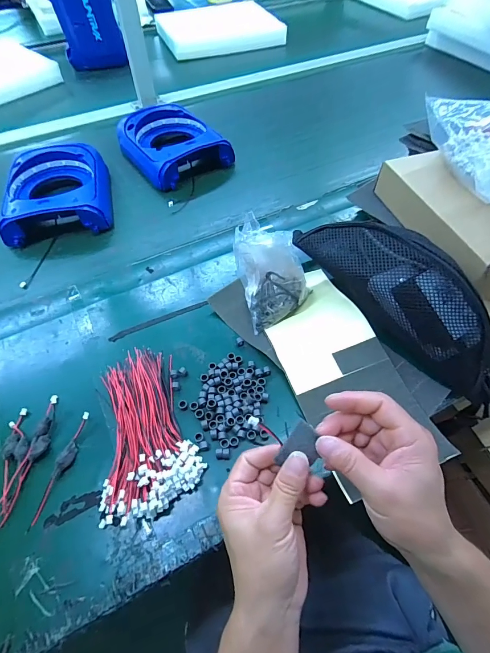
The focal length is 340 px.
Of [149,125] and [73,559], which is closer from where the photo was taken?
[73,559]

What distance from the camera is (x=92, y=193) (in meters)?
0.568

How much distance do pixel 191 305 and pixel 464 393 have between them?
35.3 centimetres

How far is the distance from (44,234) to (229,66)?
0.863m

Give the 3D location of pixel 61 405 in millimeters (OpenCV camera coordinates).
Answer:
(-214, 93, 398)

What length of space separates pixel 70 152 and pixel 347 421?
0.665 metres

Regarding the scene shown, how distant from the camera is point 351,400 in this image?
0.860 feet

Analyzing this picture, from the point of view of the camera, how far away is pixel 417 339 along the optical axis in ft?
1.344

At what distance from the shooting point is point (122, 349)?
0.438 metres

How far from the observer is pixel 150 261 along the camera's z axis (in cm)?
53.2

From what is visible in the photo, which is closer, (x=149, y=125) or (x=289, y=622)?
(x=289, y=622)

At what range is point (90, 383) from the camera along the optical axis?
0.414 meters

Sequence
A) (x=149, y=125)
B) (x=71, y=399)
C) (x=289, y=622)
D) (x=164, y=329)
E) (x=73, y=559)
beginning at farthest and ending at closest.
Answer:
(x=149, y=125) → (x=164, y=329) → (x=71, y=399) → (x=73, y=559) → (x=289, y=622)

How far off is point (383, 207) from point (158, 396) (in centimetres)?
43.5

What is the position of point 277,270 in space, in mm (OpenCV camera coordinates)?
(41, -69, 421)

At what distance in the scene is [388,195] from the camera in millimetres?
513

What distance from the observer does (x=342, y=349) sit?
41.3 cm

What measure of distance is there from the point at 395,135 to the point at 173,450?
71.8cm

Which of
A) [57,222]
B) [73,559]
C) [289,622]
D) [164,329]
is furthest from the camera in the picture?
[57,222]

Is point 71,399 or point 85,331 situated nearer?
point 71,399

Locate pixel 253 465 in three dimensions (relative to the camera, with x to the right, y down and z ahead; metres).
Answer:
(0.007, 0.118, 0.288)

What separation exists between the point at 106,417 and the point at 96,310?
16.6 cm

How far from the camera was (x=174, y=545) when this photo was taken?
31.4cm
